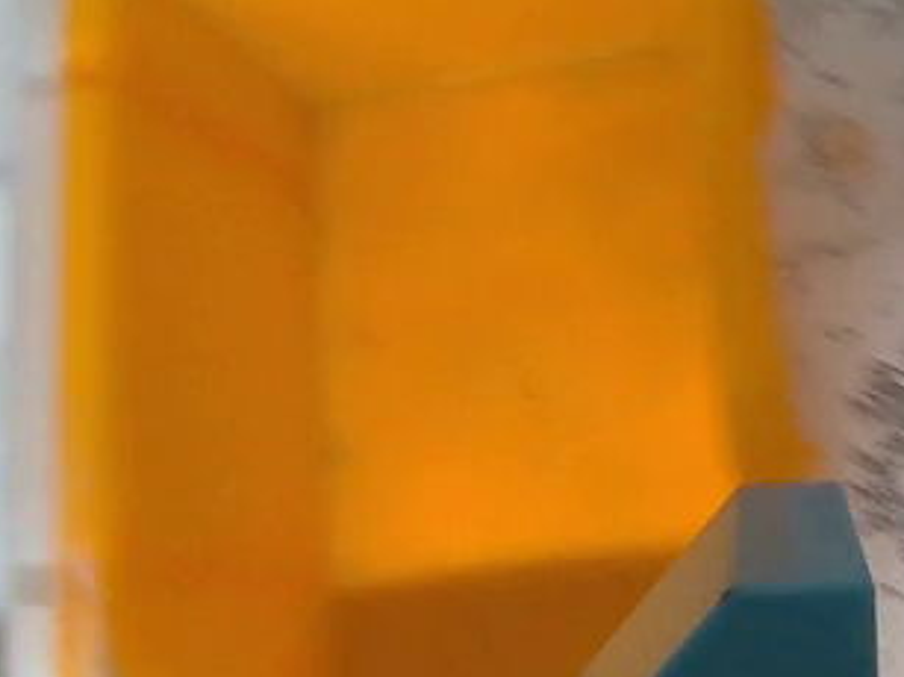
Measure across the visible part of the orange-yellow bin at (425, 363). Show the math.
True size ≈ 11.7 cm
Edge pixels: (63, 355), (769, 282)
Size in pixels = sqrt((769 - 63)^2 + (355 - 282)^2) = 710 px
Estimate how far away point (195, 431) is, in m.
0.206
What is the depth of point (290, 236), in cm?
25.0
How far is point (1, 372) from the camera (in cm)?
28.6
